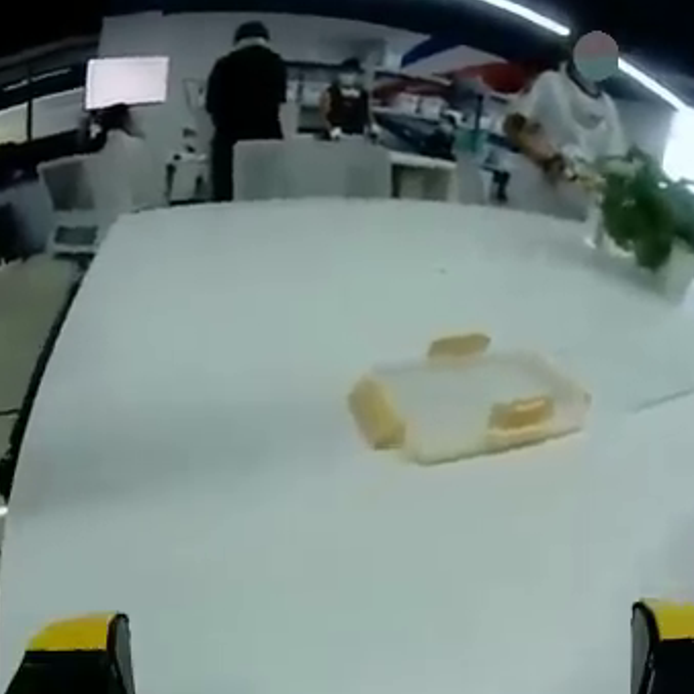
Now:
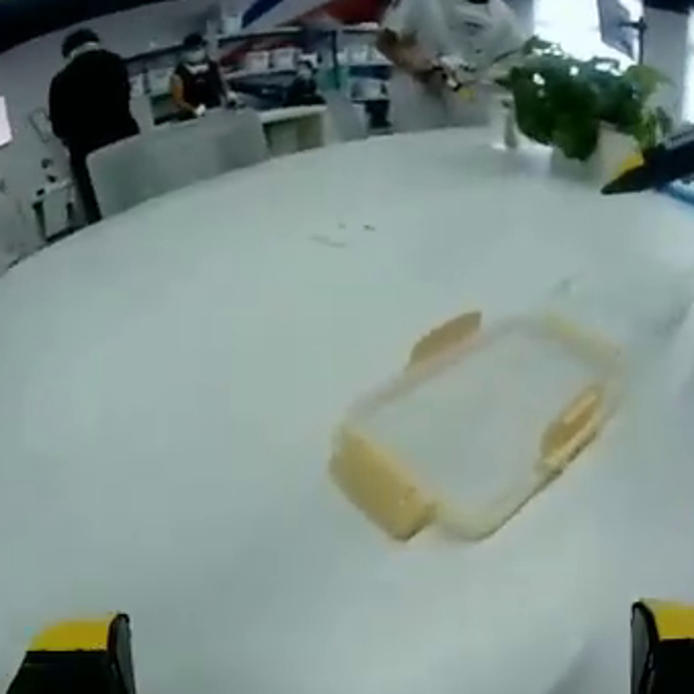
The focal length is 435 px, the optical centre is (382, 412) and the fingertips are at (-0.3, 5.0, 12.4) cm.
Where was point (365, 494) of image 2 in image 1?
[363, 415]
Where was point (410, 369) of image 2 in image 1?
[426, 358]
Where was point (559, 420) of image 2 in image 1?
[507, 407]
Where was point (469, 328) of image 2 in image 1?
[478, 347]
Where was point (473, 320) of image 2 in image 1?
[482, 342]
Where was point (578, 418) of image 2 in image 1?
[525, 413]
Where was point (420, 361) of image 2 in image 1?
[435, 356]
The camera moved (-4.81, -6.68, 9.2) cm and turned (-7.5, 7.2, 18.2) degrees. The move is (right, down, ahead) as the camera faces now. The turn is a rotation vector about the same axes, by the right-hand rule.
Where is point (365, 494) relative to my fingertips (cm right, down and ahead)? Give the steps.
Match in image 1: (363, 415)
Lens distortion: small
With the camera's turn undone = (363, 415) rotated by (7.5, -7.2, -18.2) degrees = (301, 373)
Shift in y = 373 − 494 = -121 px
Pixels from centre = 373 − 412 = -39 px
Depth = (focal length × move down − pixels from centre × move ahead) / shift = (435 × (-6.68) − (-39) × 9.2) / (-121) = (-2905.8 − (-358.8)) / (-121) = -2547 / (-121) = 21.0 cm
Right of the camera = (x − centre x) × depth / focal length = (365 − 382) × 21.0 / 435 = -0.8 cm
Down from the camera = (y − centre y) × depth / focal length = (494 − 412) × 21.0 / 435 = 4.0 cm
Offset = (right, down, depth) − fingertips = (-0.8, 4.0, 21.0) − (-0.3, 5.0, 12.4) = (-0.5, -1.0, 8.6) cm
Between the fingers? no
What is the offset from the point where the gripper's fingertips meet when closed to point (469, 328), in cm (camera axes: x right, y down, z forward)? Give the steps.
Match in image 1: (478, 347)
Lens distortion: small
With the camera's turn undone = (478, 347) rotated by (7.5, -7.2, -18.2) degrees = (391, 271)
Shift in x = 391 − 469 = -78 px
Pixels from centre = 391 − 382 = 9 px
Depth = (focal length × move right − pixels from centre × move ahead) / shift = (435 × (-4.81) − 9 × 9.2) / (-78) = (-2092.35 − 82.8) / (-78) = -2175.15 / (-78) = 27.9 cm
Right of the camera ≈ 5.7 cm
Down from the camera ≈ -5.5 cm
Offset = (right, down, depth) − fingertips = (5.7, -5.5, 27.9) − (-0.3, 5.0, 12.4) = (6.0, -10.5, 15.5) cm
Between the fingers? no
